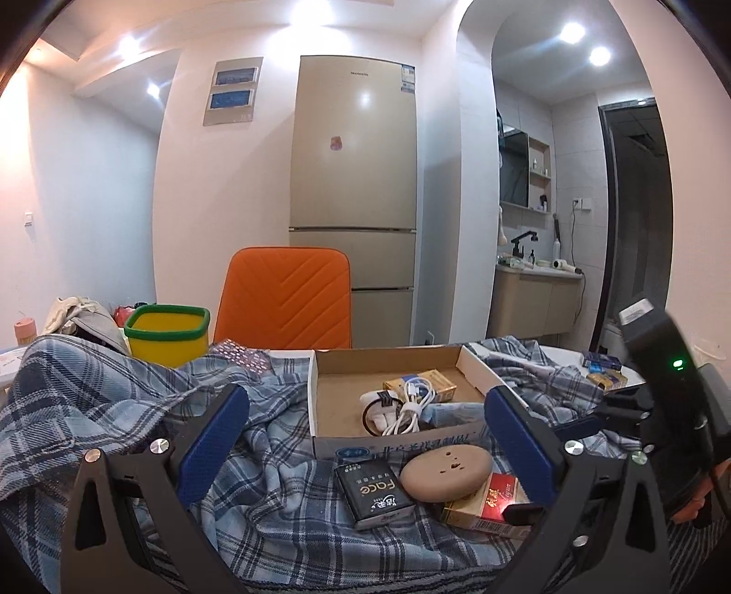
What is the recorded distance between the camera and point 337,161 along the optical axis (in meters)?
1.01

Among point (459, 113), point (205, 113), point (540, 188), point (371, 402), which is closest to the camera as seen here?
point (371, 402)

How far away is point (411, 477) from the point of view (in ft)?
0.66

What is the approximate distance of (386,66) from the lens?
918 mm

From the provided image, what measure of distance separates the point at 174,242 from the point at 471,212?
65.96 inches

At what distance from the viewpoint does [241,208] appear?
1.43 meters

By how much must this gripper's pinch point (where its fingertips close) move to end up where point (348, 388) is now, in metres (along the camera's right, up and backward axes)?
(-0.022, -0.080, -0.248)

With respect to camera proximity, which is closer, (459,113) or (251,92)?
(459,113)

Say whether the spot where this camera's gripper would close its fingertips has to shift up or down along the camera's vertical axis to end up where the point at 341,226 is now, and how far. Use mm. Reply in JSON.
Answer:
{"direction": "up", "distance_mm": 343}

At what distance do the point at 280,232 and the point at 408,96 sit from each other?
1.00 m

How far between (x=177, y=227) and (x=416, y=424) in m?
1.71

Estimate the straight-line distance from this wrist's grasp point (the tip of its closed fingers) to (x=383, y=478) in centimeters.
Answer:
13.5

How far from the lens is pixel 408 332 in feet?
4.10

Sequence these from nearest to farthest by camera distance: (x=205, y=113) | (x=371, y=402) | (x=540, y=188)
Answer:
(x=371, y=402)
(x=205, y=113)
(x=540, y=188)

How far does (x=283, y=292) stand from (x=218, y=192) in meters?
1.13

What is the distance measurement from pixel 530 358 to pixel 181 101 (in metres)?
2.15

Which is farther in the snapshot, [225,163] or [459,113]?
[225,163]

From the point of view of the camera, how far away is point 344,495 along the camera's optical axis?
196 millimetres

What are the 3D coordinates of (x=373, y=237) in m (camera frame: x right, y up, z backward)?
(0.039, 0.272, -1.112)

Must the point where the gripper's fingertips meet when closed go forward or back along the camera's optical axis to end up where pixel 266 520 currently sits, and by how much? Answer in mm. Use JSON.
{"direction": "forward", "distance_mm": 20}

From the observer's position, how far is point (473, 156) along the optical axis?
117.9 centimetres

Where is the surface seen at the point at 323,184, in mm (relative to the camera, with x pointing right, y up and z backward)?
(-160, 470, -1020)

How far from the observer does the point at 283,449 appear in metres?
0.25

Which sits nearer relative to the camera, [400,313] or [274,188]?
[400,313]

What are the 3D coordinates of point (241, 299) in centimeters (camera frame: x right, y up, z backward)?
(-32.6, 1.4, -69.5)

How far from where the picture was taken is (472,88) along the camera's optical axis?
107.6 cm

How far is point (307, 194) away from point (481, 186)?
84.6cm
